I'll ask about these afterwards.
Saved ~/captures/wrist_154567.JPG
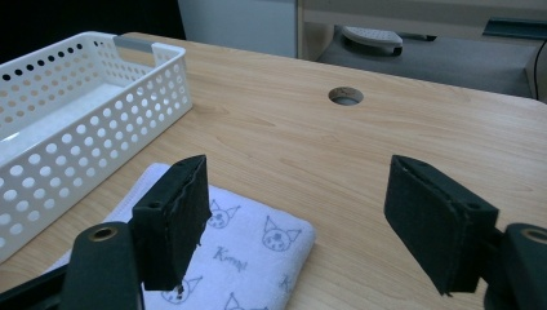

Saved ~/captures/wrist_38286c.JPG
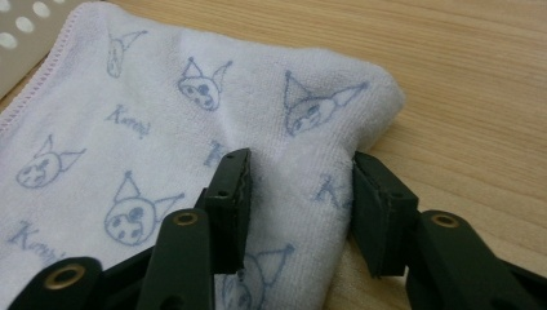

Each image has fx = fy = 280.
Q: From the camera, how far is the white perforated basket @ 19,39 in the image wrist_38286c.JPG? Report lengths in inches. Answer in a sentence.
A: The camera sees the white perforated basket @ 19,39 in the image wrist_38286c.JPG at a depth of 7 inches.
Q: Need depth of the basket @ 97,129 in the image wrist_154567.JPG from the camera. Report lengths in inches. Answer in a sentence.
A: Relative to the camera, the basket @ 97,129 in the image wrist_154567.JPG sits at a depth of 11 inches.
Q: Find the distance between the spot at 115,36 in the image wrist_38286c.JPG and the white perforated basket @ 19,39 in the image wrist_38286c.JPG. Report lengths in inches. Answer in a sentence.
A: The segment joining the spot at 115,36 in the image wrist_38286c.JPG and the white perforated basket @ 19,39 in the image wrist_38286c.JPG has a length of 4 inches.
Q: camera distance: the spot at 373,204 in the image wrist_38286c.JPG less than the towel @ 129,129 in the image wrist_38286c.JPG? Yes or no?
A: yes
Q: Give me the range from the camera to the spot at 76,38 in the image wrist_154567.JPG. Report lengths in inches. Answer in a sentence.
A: Seen from the camera, the spot at 76,38 in the image wrist_154567.JPG lies at a depth of 16 inches.
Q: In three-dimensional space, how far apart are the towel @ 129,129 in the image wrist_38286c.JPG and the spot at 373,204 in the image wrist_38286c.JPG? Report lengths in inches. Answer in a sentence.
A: The direct distance between the towel @ 129,129 in the image wrist_38286c.JPG and the spot at 373,204 in the image wrist_38286c.JPG works out to 4 inches.
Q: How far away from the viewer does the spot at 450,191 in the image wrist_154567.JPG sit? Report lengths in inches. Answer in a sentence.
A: The spot at 450,191 in the image wrist_154567.JPG has a depth from the camera of 3 inches.
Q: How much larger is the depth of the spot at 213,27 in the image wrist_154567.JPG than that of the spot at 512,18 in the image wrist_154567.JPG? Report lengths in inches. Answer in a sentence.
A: The distance from the camera to the spot at 213,27 in the image wrist_154567.JPG exceeds that to the spot at 512,18 in the image wrist_154567.JPG by 19 inches.
